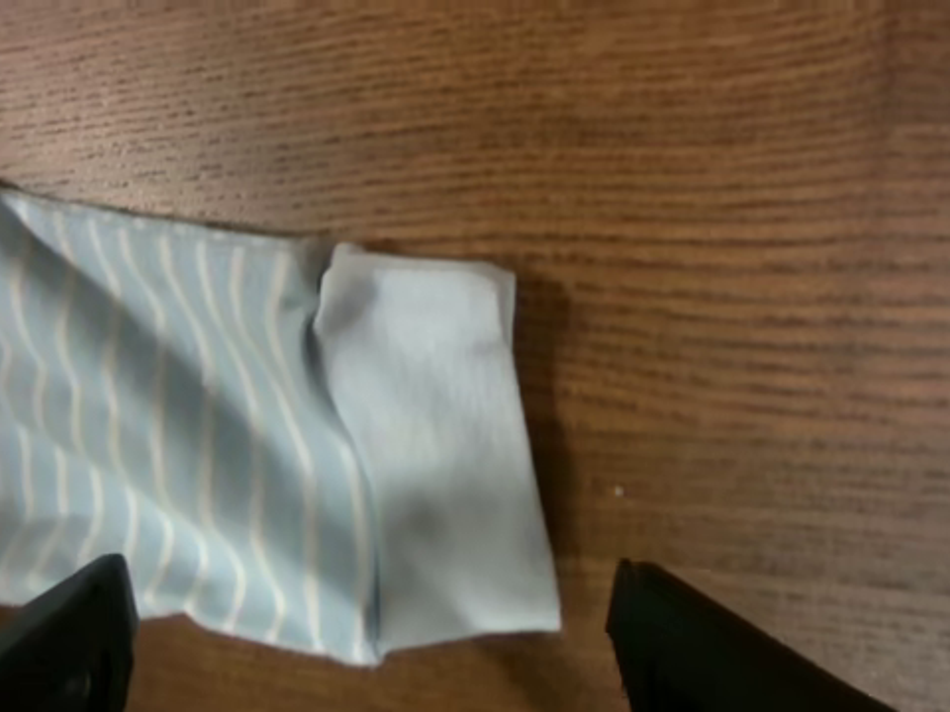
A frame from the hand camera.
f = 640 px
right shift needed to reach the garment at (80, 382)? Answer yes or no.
No

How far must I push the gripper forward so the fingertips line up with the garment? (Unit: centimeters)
5.7 cm

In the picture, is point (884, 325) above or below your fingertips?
Above

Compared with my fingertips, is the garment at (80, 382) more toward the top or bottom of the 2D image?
Top

